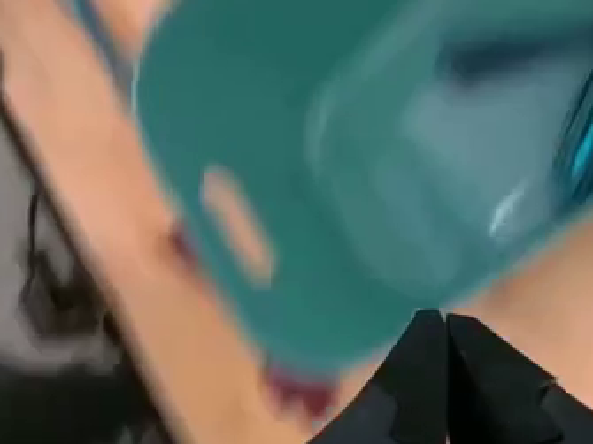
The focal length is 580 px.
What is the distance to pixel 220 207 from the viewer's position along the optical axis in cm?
40.1

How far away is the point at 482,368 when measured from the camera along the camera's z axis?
7.6cm

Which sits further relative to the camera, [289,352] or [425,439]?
[289,352]

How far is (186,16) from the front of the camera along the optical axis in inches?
11.08

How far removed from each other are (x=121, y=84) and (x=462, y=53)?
271 millimetres

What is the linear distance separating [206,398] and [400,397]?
0.357 meters

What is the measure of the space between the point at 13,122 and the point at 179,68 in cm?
31.2

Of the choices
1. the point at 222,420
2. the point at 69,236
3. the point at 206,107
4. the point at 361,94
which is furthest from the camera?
the point at 69,236

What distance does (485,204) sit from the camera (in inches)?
11.57

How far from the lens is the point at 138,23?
1.494ft

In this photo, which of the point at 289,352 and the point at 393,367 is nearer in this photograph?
the point at 393,367

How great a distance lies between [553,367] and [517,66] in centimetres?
15.7

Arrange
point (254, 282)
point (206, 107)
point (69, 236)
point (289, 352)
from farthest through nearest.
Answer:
point (69, 236)
point (206, 107)
point (254, 282)
point (289, 352)

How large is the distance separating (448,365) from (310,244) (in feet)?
0.766

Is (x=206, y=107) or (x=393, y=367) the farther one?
(x=206, y=107)

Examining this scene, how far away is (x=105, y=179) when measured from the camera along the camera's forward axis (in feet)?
1.537

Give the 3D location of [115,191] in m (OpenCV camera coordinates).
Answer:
(-0.133, -0.022, 0.462)

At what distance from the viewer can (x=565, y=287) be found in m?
0.272

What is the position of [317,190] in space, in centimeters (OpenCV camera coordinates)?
(1.4, -1.9, 35.0)

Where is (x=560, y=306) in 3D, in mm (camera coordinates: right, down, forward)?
(133, 43, 273)

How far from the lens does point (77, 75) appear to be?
1.617ft

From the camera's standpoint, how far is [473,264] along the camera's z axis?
29.6 cm

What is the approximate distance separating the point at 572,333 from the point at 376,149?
0.487 ft
